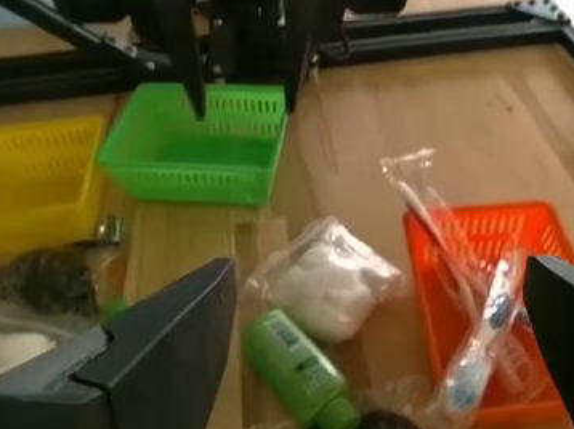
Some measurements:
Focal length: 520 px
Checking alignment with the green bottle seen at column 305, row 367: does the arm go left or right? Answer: left
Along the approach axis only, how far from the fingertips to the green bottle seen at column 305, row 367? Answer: 17.0 cm
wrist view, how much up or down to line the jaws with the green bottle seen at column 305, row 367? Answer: 16.8 cm down
